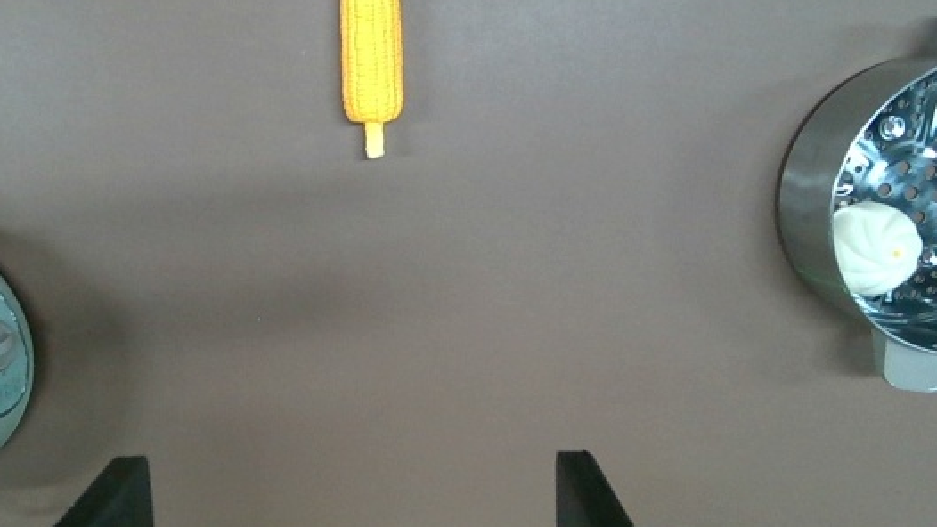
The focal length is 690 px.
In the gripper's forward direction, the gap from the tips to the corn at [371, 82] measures 0.392 m.
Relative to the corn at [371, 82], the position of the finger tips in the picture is lower.
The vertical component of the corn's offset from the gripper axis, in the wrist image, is 0.116 m up.
